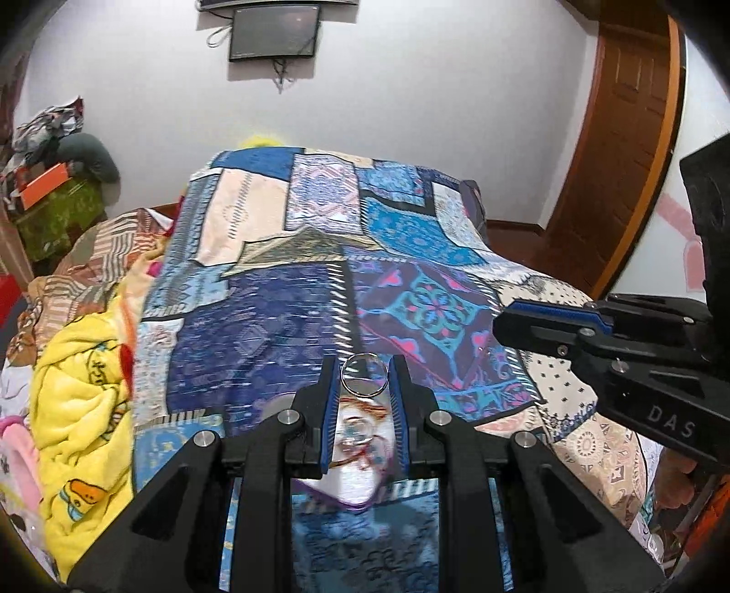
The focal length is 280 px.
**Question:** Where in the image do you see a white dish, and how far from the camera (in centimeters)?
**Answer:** (353, 478), 15.4 centimetres

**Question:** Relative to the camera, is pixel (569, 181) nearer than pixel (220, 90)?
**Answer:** no

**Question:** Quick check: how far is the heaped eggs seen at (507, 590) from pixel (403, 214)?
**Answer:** not in frame

